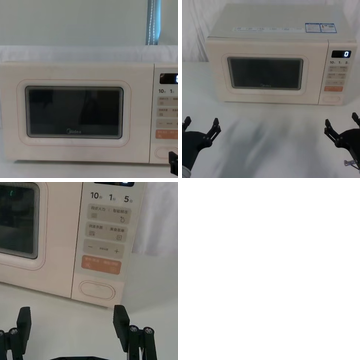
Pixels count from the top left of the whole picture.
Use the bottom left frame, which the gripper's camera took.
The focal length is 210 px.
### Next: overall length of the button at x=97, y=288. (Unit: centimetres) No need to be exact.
Somewhere around 6 cm.

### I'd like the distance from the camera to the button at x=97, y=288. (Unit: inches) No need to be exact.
Roughly 13 in.

